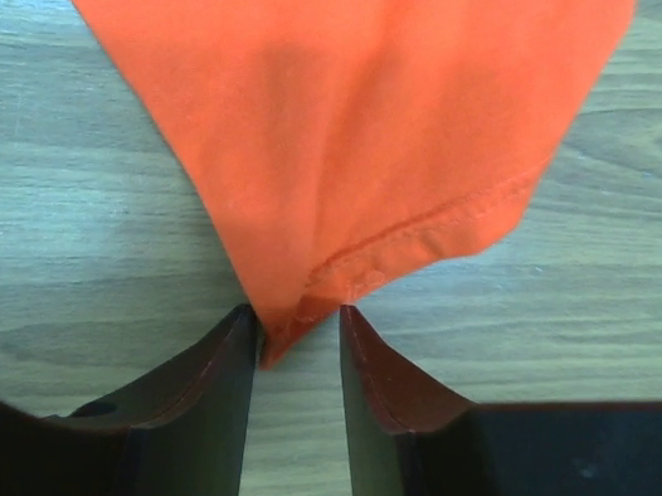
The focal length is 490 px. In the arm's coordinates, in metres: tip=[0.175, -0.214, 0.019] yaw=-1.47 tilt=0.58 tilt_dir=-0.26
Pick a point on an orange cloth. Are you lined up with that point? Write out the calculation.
Orange cloth: at (365, 108)
Going straight down, the gripper lands at: (292, 310)
Gap right in the picture ~ 0.021 m
Gap up in the picture ~ 0.060 m
Picture right, in the arm's axes = (cos(yaw), sin(yaw)) = (cos(-1.47), sin(-1.47)) = (0.101, -0.995)
Picture up, in the arm's axes = (-sin(yaw), cos(yaw)) = (0.995, 0.101)
Move = gap right * picture right + gap up * picture up = 0.021 * (0.101, -0.995) + 0.060 * (0.995, 0.101) = (0.062, -0.015) m
Goal = tip + move = (0.175, -0.214) + (0.062, -0.015) = (0.237, -0.229) m
Length of the move = sqrt(0.062**2 + (-0.015)**2) = 0.064 m
Lined up (within 0.02 m)? 0.064 >= 0.02, so no
